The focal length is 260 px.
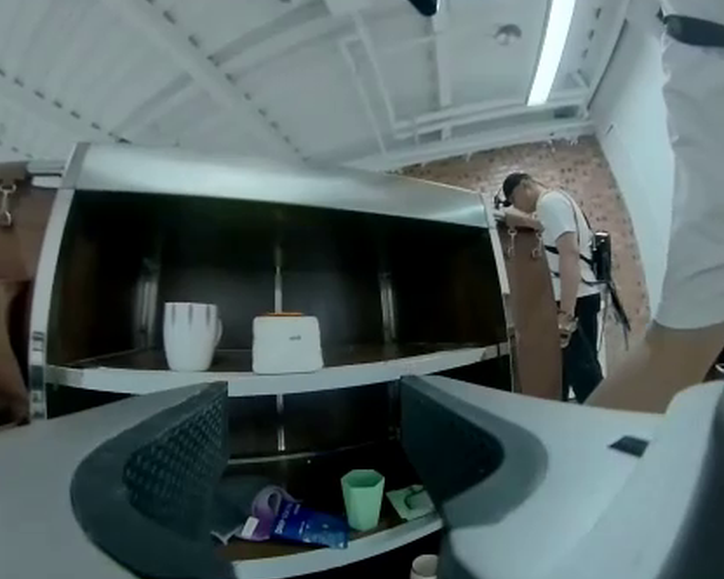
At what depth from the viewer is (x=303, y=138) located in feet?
8.978

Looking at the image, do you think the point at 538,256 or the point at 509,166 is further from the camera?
the point at 509,166

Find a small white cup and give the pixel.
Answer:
(422, 576)

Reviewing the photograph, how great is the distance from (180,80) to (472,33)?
8.498 feet

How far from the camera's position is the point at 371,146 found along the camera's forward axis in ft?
9.638

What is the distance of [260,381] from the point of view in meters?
0.328

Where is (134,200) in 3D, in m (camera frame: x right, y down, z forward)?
(-0.326, -0.120, 0.281)

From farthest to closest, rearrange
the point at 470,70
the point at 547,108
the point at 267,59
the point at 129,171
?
the point at 547,108 > the point at 470,70 > the point at 267,59 > the point at 129,171

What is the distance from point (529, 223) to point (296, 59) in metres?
2.245

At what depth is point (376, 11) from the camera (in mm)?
1297

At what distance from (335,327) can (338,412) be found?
287mm

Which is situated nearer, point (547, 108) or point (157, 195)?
point (157, 195)

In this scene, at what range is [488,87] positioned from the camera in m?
2.090

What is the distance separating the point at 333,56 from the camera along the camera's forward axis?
1.675 metres

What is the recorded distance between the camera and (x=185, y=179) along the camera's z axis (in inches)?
11.46

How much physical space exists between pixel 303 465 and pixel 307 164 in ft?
2.522

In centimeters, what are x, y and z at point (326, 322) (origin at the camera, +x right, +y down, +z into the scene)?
(-10.9, 10.4, 81.4)

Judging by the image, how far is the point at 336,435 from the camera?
0.828 m
